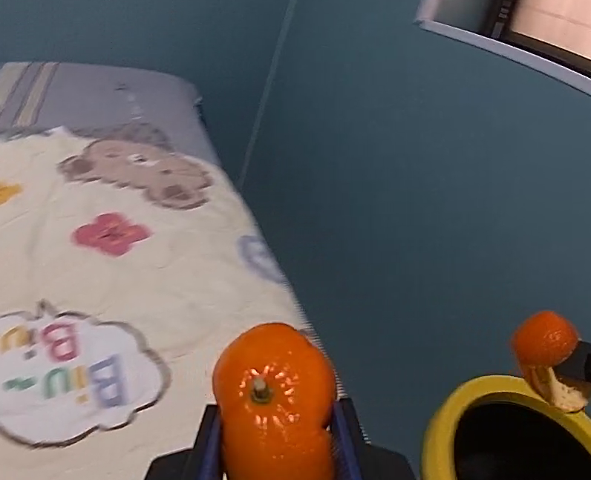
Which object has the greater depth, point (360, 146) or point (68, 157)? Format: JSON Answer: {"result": "point (360, 146)"}
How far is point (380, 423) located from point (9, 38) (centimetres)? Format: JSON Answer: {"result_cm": 166.5}
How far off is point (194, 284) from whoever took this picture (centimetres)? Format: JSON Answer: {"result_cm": 45.4}
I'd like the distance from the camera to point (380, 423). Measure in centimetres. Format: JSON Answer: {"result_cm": 91.4}
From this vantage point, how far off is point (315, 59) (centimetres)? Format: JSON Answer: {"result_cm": 135.3}
